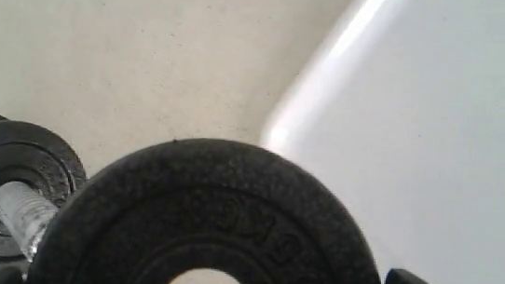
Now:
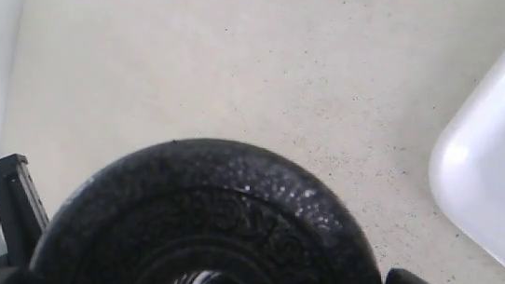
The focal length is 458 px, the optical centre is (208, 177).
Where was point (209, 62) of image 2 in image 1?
[87, 37]
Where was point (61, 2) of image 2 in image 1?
out of view
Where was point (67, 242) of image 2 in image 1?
on the gripper
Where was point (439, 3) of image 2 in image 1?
[278, 2]
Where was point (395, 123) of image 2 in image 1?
[239, 106]
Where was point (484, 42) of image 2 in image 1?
[307, 39]
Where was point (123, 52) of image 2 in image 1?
[5, 19]
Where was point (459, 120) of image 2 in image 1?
[284, 106]
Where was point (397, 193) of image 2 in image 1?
hidden
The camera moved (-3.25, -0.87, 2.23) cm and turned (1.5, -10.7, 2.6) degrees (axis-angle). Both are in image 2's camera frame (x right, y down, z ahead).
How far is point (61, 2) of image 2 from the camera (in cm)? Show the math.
In image 1: out of view, so can't triangulate
Estimated depth ≈ 62.8 cm
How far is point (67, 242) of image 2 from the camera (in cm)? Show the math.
In image 1: it moves with the camera, so can't triangulate
Estimated depth ≈ 9.2 cm
